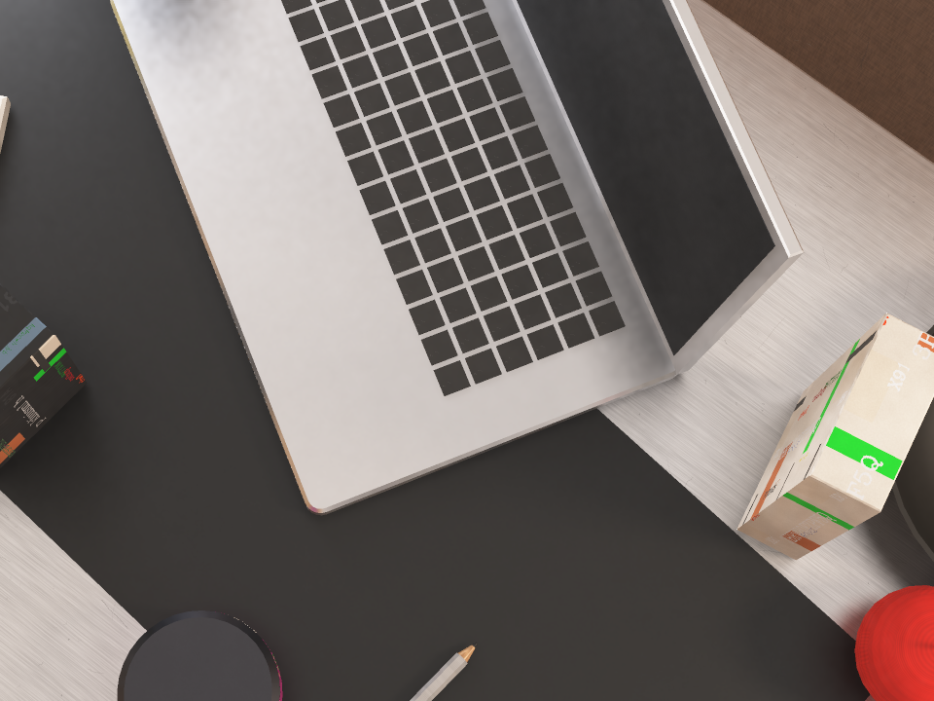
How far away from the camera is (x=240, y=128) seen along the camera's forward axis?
105.2 cm

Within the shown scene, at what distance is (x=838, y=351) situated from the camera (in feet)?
3.45

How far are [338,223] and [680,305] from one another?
20.3 centimetres

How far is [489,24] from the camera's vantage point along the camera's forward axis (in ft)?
3.52

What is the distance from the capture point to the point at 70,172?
1.05 metres

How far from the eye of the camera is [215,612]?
96.5 centimetres

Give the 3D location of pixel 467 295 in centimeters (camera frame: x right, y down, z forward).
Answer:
(0.0, -3.1, 103.4)

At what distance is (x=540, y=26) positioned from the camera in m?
1.05

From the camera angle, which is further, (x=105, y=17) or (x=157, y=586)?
(x=105, y=17)

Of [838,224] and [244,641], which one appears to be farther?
[838,224]

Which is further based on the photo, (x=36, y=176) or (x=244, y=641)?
(x=36, y=176)

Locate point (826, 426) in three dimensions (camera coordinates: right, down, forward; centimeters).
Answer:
(17.4, 3.7, 88.0)

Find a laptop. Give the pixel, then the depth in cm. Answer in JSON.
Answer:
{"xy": [456, 212], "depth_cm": 104.5}

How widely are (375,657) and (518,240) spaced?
249 mm

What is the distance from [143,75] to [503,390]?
278mm

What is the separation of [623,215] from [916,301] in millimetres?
184

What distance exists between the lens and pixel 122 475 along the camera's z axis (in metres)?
1.01

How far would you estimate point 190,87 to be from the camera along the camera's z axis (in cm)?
105.6
